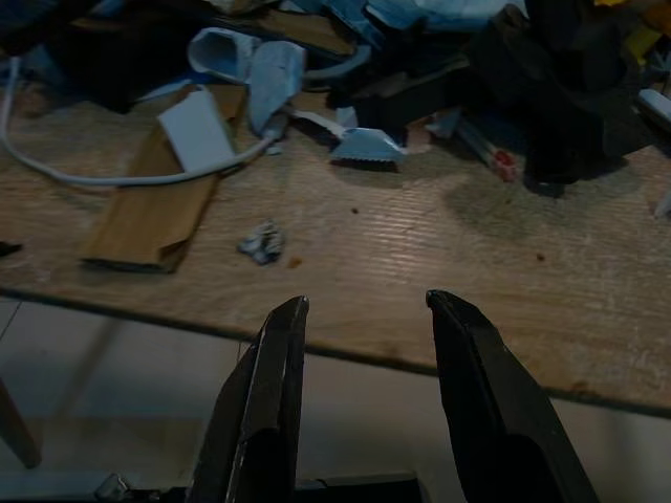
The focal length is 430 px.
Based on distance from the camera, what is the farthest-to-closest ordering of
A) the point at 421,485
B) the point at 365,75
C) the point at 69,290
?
the point at 421,485, the point at 365,75, the point at 69,290

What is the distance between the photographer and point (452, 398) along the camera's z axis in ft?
0.289

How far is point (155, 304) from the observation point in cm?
16.5

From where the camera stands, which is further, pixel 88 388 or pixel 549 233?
pixel 88 388

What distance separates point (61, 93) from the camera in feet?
0.873

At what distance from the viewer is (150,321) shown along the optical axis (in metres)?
0.164

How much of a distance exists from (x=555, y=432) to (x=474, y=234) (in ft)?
0.415

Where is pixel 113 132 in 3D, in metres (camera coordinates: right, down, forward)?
(-0.122, -0.063, 0.236)

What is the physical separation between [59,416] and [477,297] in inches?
39.47

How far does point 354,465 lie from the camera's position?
78.9 centimetres

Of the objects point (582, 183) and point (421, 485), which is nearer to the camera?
point (582, 183)

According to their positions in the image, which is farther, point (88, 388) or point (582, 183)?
point (88, 388)

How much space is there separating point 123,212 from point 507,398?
17.6 cm

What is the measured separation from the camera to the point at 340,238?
185 millimetres

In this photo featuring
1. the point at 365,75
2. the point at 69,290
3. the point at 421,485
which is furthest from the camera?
the point at 421,485

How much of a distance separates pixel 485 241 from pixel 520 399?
4.74 inches

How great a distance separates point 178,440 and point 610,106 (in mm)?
899

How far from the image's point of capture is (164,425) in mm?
862

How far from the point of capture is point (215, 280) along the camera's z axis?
172mm

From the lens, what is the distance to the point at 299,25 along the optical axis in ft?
0.868

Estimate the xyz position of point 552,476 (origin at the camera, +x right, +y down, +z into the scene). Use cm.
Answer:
(3.1, 3.3, 6.1)

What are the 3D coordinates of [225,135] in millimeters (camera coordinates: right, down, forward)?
(-53, -54, 208)

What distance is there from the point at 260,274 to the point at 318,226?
0.110ft
